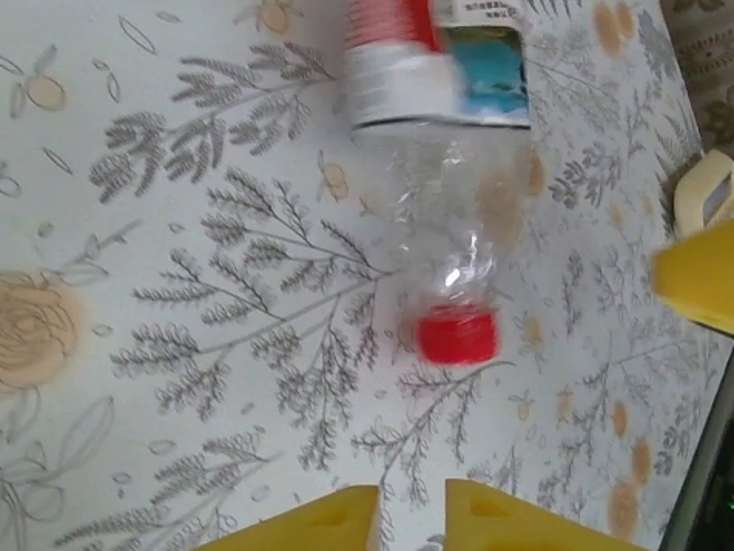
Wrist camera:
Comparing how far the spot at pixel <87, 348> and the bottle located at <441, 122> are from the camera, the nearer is the spot at pixel <87, 348>.
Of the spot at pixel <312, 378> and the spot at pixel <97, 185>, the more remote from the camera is the spot at pixel <312, 378>.
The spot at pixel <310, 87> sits 23.0 cm from the camera.
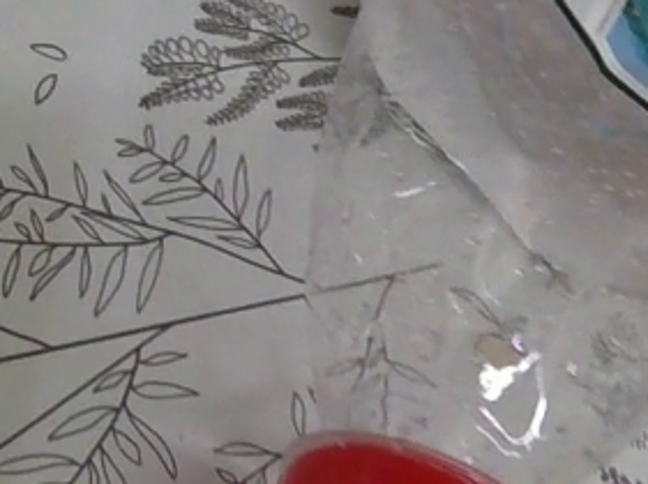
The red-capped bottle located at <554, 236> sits 12.1 cm from the camera.
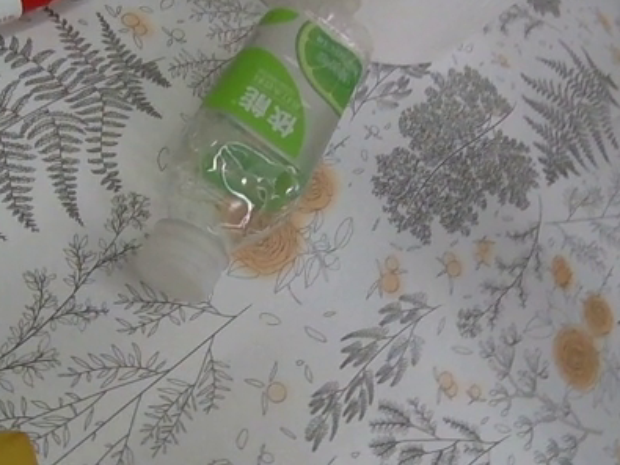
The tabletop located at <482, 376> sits 33.8 cm from the camera.
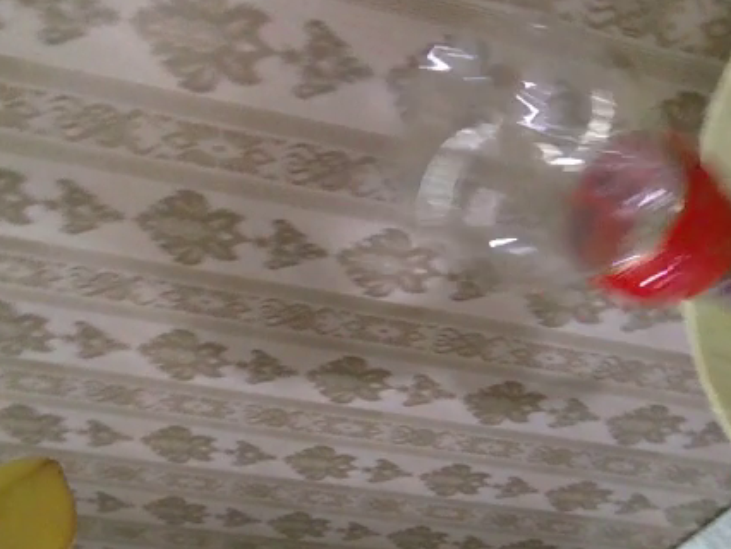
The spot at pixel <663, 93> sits 35.9 cm from the camera.
